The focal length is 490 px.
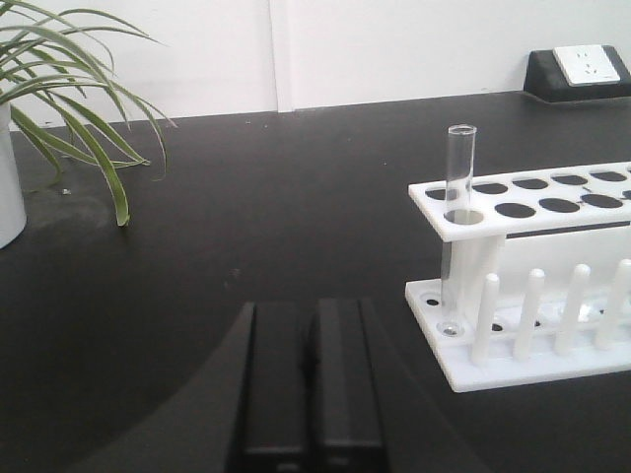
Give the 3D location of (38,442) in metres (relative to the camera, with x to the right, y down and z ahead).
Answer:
(-0.152, 0.130, 0.280)

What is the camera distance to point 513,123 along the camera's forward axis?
0.72m

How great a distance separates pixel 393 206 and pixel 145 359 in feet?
0.96

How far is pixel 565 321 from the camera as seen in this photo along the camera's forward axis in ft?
1.00

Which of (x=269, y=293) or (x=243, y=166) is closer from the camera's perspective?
(x=269, y=293)

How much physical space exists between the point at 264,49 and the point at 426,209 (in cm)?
57.1

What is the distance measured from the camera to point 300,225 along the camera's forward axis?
1.599 ft

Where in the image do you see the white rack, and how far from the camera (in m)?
(513, 202), 0.312 m

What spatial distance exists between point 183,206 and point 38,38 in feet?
0.69

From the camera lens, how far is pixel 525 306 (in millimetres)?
292

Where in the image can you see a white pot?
(9, 178)

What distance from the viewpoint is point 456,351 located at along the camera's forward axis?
320mm

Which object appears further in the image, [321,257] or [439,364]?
[321,257]

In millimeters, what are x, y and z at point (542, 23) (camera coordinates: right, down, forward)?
(403, -325, 830)

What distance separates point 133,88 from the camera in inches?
31.57

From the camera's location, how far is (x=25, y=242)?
0.48 m

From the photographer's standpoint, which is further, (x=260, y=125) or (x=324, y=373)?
(x=260, y=125)

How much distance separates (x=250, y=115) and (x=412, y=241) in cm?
46.2

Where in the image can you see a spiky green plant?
(78, 89)

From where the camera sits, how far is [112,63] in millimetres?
776
